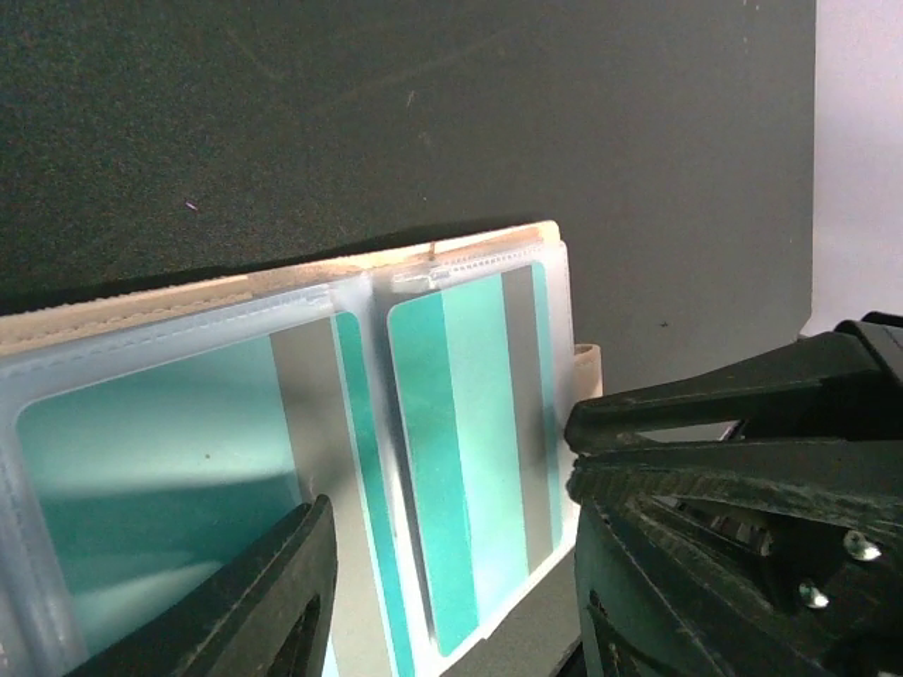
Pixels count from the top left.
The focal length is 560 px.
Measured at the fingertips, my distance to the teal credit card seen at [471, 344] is 1.8 in.
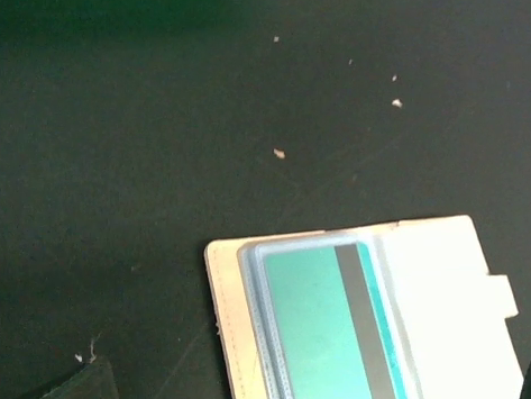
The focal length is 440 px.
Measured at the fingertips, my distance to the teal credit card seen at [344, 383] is 3.6 in.
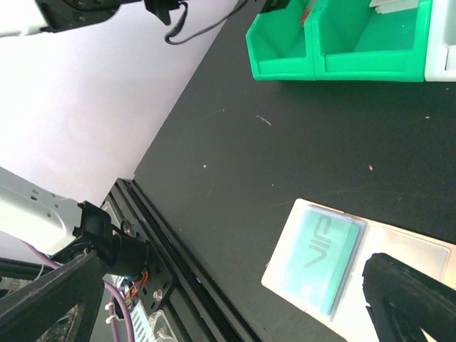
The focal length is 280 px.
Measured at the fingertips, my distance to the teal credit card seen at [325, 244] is 8.1 in.
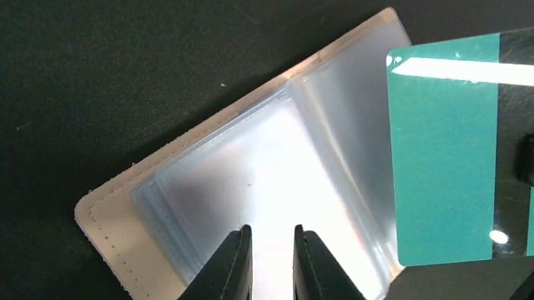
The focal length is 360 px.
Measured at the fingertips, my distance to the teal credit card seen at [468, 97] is 3.1 in.
